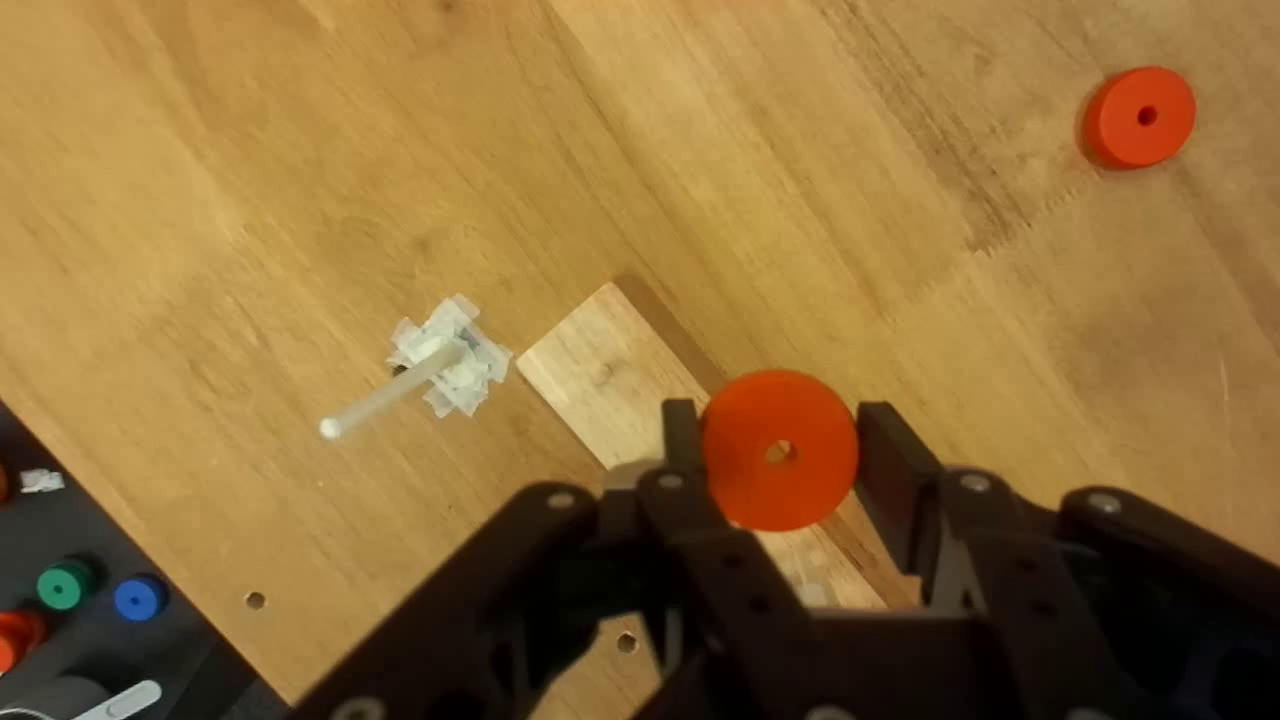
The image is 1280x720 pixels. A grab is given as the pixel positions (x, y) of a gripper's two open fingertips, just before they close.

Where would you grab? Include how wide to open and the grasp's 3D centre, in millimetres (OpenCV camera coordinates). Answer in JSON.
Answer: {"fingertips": [[370, 358], [403, 435]], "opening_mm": 29, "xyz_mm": [-87, 11, 249]}

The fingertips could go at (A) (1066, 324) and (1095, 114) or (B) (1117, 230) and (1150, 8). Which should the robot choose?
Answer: B

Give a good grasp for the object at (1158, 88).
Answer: [[1126, 43], [1137, 197]]

